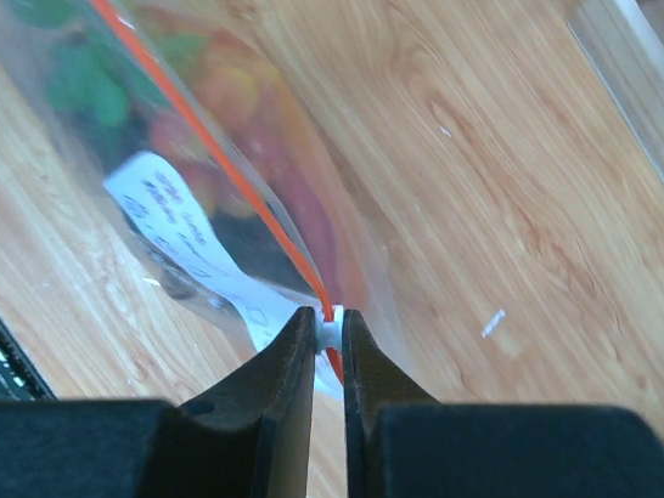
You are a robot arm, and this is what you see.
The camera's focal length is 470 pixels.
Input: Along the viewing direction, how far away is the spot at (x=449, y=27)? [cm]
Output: 38.1 cm
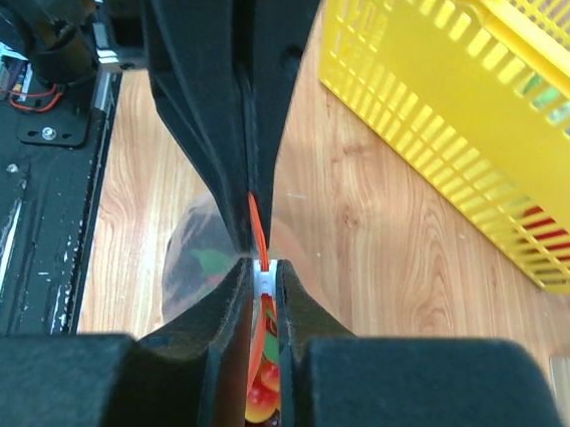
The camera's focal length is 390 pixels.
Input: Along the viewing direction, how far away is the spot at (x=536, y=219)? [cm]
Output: 36.7 cm
